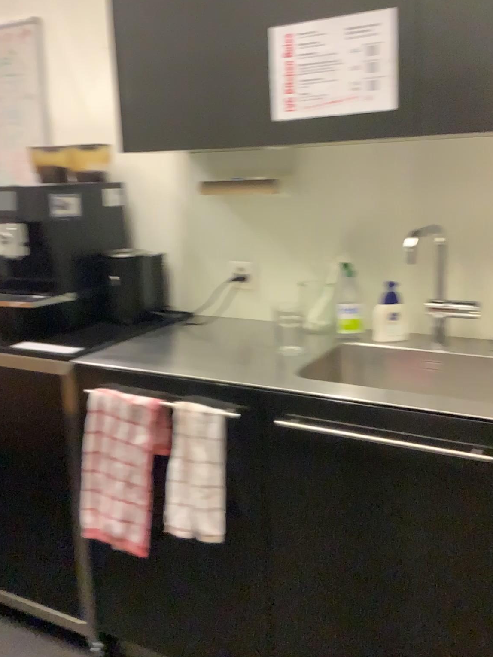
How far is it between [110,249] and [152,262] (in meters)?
0.13

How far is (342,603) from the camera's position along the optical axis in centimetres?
158

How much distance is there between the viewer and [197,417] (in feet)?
5.21

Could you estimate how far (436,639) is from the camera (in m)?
1.48

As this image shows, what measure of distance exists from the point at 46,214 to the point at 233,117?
0.69m

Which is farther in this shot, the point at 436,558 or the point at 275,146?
the point at 275,146

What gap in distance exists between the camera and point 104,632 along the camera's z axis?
203cm

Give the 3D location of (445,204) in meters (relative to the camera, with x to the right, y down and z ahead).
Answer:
(0.54, -0.34, 1.86)

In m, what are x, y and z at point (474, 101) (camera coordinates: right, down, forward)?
(0.48, -0.48, 1.44)

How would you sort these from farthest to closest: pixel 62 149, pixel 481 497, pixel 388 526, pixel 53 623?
1. pixel 62 149
2. pixel 53 623
3. pixel 388 526
4. pixel 481 497

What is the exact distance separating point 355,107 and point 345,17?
0.20 metres

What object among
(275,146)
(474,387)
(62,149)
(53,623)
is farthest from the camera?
(62,149)

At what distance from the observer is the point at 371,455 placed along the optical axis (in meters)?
1.46

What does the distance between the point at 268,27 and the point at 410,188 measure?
23.3 inches

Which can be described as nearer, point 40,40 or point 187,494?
point 187,494

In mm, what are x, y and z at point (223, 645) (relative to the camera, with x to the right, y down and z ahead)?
(-58, 794, 1780)

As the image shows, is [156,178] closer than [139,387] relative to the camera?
No

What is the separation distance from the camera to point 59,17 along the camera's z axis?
2.34 meters

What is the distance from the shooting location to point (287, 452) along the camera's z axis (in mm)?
1560

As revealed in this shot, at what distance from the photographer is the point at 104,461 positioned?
71.1 inches

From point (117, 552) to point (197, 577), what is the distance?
0.88ft

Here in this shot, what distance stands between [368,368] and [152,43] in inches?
40.2

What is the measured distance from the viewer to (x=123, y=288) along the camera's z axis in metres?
2.14
